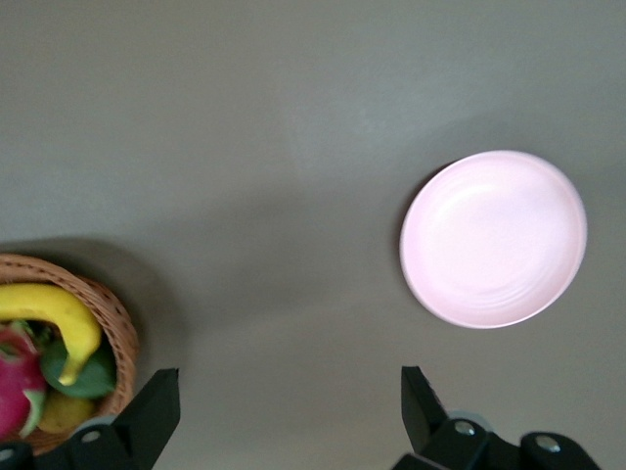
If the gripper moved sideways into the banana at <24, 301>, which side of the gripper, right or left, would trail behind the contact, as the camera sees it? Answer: right
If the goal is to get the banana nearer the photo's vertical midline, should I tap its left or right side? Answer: left
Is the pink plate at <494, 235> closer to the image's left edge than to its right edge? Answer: no
